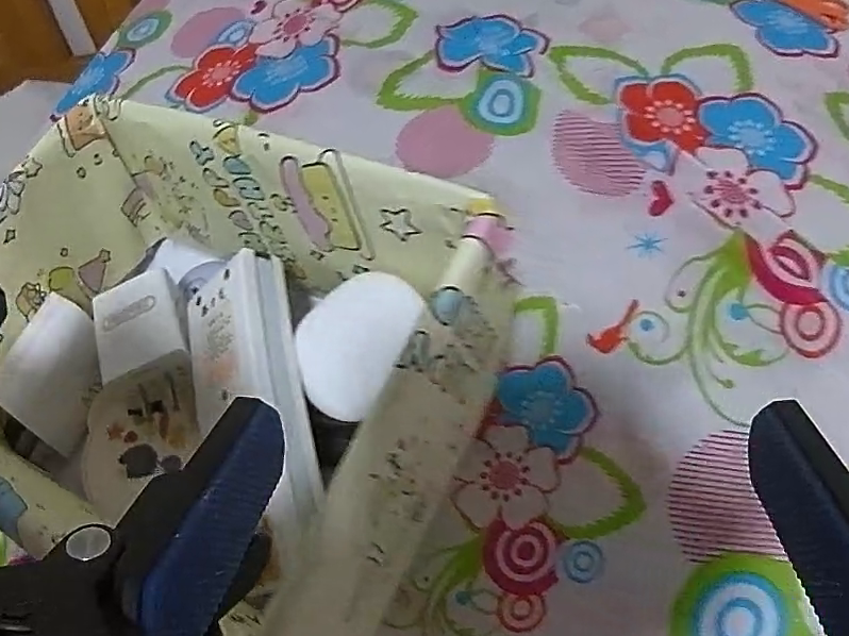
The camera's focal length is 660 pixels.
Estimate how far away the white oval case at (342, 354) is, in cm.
23.5
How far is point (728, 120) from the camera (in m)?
0.37
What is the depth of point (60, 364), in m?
0.22
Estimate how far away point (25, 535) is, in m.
0.12
